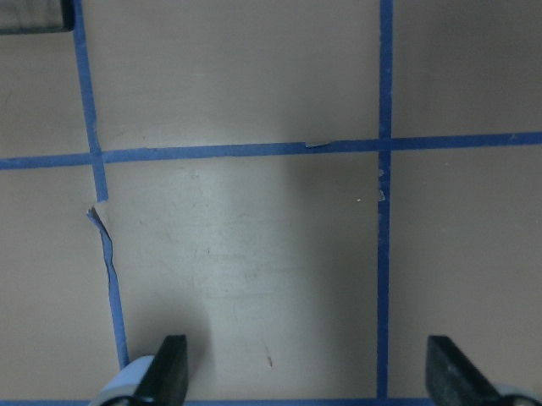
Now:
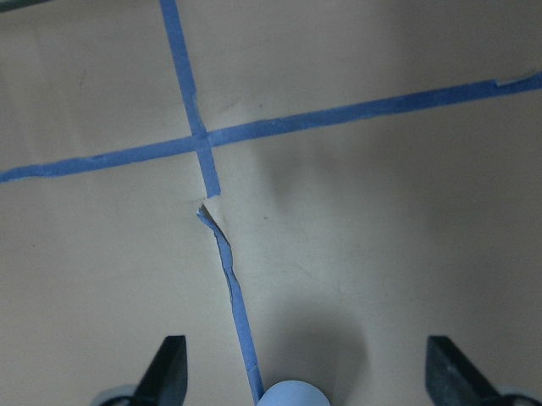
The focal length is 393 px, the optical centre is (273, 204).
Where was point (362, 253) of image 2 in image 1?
[211, 256]
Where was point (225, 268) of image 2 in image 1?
[106, 259]
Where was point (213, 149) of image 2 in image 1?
[105, 165]
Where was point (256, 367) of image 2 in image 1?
[124, 343]
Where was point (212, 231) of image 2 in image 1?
[98, 228]
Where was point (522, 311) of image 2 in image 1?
[323, 311]
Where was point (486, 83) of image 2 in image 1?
[300, 144]
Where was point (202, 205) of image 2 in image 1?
[92, 207]
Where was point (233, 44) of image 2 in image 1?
[127, 90]
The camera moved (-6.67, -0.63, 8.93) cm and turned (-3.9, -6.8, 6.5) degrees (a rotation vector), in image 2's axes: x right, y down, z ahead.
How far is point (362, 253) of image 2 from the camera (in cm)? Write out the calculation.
Match in image 1: (211, 256)
Lens distortion: small
With the camera's turn undone = (211, 256) rotated by (3.9, 6.8, -6.5) degrees = (263, 233)
Shift in x = 263 - 362 = -99 px
Pixels from centre = 263 - 273 = -10 px
Depth = (focal length * move right - pixels from centre * move ahead) / shift = (393 * (-6.67) - (-10) * 8.93) / (-99) = (-2621.31 - (-89.3)) / (-99) = -2532.01 / (-99) = 25.6 cm
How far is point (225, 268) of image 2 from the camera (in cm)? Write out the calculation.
Match in image 1: (106, 259)
Lens distortion: small
With the camera's turn undone = (106, 259) rotated by (3.9, 6.8, -6.5) degrees = (165, 245)
Shift in x = 165 - 225 = -60 px
Pixels from centre = 165 - 273 = -108 px
Depth = (focal length * move right - pixels from centre * move ahead) / shift = (393 * (-6.67) - (-108) * 8.93) / (-60) = (-2621.31 - (-964.44)) / (-60) = -1656.87 / (-60) = 27.6 cm
